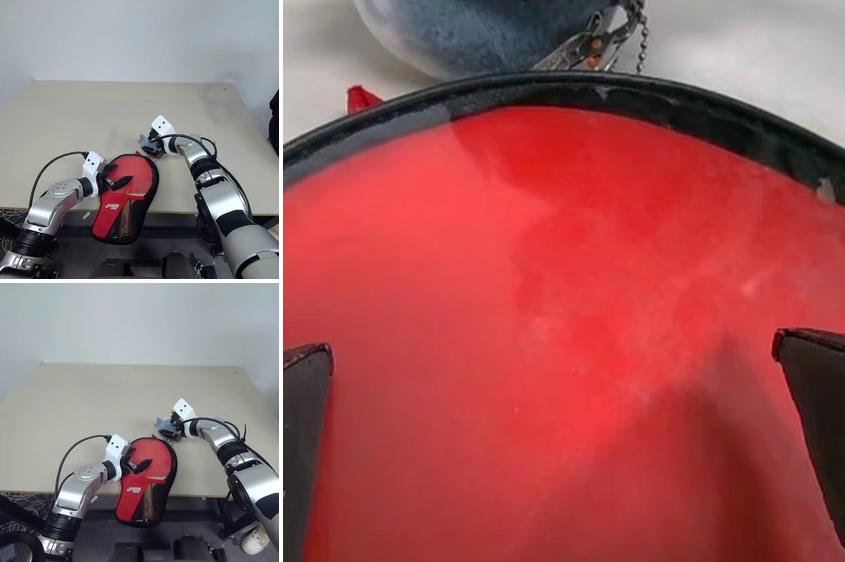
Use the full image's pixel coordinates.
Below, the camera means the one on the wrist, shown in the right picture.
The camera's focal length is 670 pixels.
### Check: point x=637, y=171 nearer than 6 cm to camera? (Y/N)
N

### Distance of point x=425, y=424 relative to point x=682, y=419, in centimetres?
4.2 cm

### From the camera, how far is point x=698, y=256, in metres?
0.138 m

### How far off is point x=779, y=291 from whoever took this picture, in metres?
0.134 m

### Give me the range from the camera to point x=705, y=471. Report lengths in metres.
0.108 m

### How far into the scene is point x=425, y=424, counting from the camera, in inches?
4.1 in

